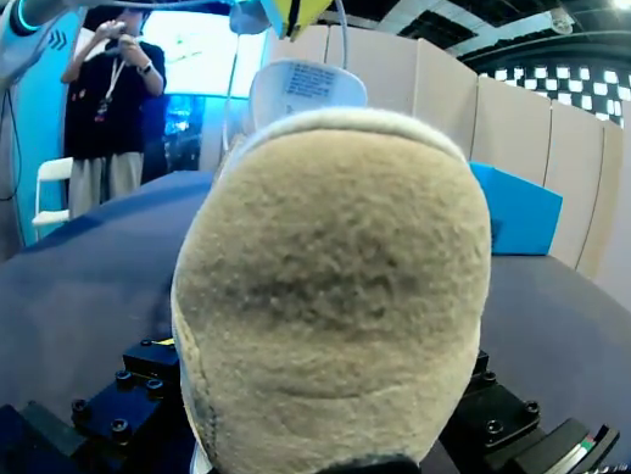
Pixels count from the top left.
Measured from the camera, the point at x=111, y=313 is 0.4 ft away.
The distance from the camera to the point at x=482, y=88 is 5.5 ft.
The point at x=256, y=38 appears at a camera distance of 4.6 ft.
